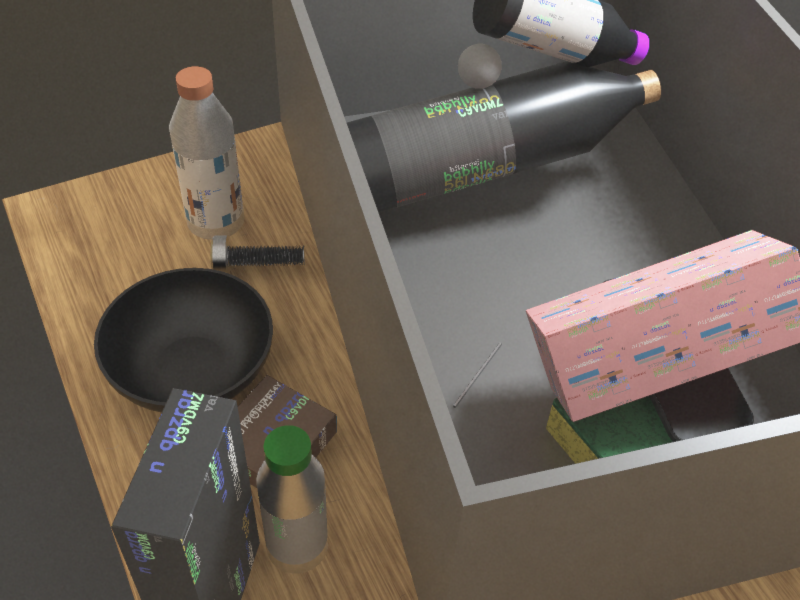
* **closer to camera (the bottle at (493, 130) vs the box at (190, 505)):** box
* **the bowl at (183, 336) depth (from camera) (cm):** 83.4
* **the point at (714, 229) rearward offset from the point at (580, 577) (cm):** 33.1
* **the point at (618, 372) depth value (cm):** 70.1
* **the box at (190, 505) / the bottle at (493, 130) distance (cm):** 46.8
